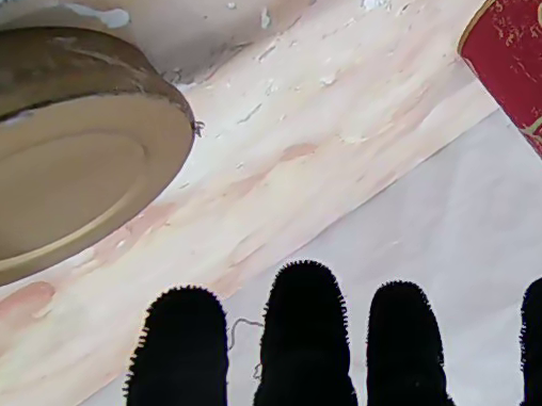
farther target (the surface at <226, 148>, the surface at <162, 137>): the surface at <226, 148>
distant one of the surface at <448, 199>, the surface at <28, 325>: the surface at <448, 199>
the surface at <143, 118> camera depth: 16.5 cm
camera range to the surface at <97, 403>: 48.2 cm
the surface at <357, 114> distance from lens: 33.3 cm
